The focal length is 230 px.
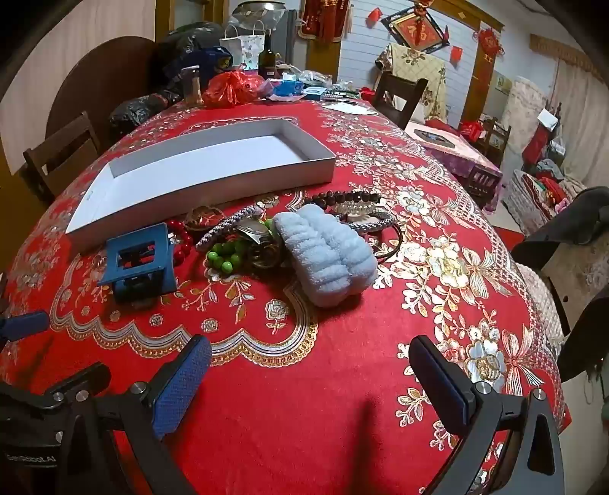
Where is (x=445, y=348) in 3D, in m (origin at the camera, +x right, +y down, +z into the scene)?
(0.104, 0.058, 0.147)

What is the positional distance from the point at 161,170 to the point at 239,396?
349mm

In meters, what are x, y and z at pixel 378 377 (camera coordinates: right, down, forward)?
(0.046, 0.069, 0.135)

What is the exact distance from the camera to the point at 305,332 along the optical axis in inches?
6.05

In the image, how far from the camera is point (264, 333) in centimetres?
15.1

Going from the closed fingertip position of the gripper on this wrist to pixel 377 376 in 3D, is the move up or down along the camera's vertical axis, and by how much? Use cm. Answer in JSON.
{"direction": "down", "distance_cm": 3.2}

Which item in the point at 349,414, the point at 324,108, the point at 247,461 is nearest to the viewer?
the point at 247,461

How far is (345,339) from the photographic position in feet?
0.497

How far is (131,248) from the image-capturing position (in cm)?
15.5

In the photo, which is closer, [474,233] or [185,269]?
[185,269]

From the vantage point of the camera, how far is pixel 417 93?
541mm

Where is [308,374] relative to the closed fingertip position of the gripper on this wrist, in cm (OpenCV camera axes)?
(0.0, 2.7, 0.6)

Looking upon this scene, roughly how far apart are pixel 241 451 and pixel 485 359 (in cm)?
18.8

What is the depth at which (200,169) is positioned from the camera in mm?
294

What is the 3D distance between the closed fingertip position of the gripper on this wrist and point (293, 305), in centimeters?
4.1

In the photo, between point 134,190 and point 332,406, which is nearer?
point 332,406

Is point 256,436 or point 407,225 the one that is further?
point 407,225

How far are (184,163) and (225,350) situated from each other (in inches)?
12.34

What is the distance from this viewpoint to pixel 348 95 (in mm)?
831

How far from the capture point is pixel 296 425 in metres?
0.115

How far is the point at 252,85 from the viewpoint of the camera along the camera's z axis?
60.5 centimetres

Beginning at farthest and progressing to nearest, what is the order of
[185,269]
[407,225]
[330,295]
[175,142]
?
[175,142] > [407,225] > [185,269] > [330,295]

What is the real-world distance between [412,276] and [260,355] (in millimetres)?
140

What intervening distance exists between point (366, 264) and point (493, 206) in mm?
2430

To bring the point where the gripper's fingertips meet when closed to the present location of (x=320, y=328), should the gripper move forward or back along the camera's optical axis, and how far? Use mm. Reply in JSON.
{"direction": "forward", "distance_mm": 27}

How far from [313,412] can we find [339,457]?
0.033m

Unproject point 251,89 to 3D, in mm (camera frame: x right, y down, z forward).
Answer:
(-188, -617, 607)
